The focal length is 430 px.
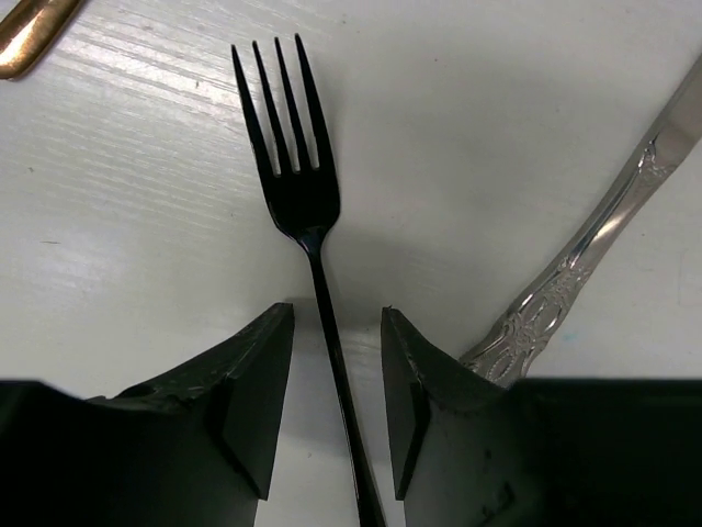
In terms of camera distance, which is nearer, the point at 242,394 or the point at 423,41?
the point at 242,394

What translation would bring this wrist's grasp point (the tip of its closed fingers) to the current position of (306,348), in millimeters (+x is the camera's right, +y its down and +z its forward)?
(-10, 13, 7)

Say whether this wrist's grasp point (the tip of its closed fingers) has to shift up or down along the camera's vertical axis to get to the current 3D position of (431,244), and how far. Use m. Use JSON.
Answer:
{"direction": "up", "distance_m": 0.025}

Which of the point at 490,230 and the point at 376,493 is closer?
the point at 490,230

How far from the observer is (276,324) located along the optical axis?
0.12 metres

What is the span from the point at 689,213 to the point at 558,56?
0.07 m

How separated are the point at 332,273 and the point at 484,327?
0.06 m

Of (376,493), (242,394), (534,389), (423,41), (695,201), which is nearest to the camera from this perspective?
(534,389)

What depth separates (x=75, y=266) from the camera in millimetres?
143

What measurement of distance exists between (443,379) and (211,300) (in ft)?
0.31

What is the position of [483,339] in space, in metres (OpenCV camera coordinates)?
(0.049, 0.027, 0.159)

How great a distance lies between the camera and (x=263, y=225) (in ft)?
0.47

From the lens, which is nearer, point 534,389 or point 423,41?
point 534,389

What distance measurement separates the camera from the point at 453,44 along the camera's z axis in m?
0.13

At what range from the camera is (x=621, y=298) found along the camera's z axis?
0.16 meters

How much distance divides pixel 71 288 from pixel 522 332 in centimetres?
16.0

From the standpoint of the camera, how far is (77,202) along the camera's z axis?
0.447 feet

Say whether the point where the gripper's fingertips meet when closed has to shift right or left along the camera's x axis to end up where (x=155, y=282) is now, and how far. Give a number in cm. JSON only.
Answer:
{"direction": "left", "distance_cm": 6.1}

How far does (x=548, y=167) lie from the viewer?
0.14 m

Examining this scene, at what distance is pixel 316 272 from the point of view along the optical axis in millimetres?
146

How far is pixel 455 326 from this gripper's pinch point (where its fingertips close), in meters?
0.04

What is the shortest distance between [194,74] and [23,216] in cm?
7.2

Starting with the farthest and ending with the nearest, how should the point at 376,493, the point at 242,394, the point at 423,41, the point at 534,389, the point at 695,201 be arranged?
the point at 376,493 → the point at 695,201 → the point at 423,41 → the point at 242,394 → the point at 534,389

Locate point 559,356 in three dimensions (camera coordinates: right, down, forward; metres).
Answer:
(0.080, 0.034, 0.164)

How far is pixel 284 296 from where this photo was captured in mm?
150

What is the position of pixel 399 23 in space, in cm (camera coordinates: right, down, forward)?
(1.4, -7.1, 12.5)

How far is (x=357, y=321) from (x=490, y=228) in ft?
0.18
